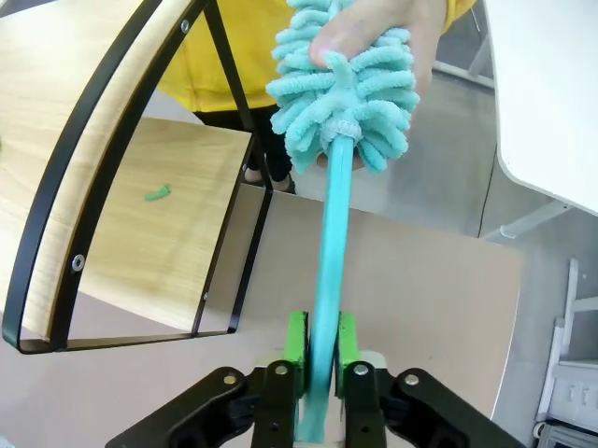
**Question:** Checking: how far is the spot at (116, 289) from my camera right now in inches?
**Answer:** The depth of the spot at (116, 289) is 11.4 inches.

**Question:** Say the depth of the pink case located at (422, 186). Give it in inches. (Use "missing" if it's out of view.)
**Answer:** missing

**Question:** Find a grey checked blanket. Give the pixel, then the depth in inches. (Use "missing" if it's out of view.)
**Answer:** missing

